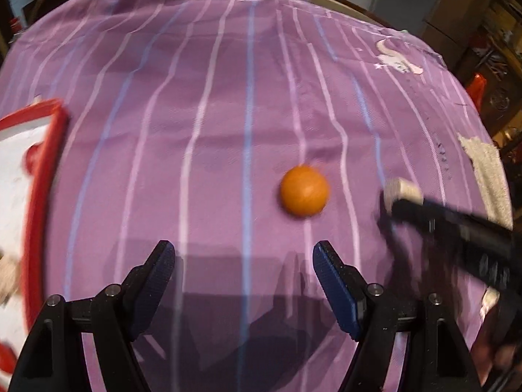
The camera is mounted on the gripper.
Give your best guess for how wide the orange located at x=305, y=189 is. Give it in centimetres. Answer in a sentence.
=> To fit around the orange located at x=305, y=189, the fingers should spread 3.4 centimetres.
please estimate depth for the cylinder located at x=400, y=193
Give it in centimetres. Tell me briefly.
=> The cylinder located at x=400, y=193 sits 14.1 centimetres from the camera.
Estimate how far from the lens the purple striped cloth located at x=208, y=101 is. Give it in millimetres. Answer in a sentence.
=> Relative to the camera, the purple striped cloth located at x=208, y=101 sits at a depth of 195 millimetres.
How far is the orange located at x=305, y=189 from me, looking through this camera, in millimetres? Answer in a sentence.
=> From the lens, the orange located at x=305, y=189 is about 139 millimetres away.
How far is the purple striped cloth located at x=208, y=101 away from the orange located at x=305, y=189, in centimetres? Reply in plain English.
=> Straight-line distance, the purple striped cloth located at x=208, y=101 to the orange located at x=305, y=189: 12.0 centimetres.
